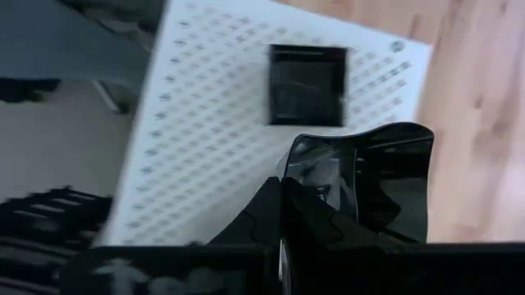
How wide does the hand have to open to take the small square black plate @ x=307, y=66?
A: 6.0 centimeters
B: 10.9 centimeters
A: 6.0 centimeters
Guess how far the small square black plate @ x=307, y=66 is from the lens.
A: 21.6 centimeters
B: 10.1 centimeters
A: 21.6 centimeters
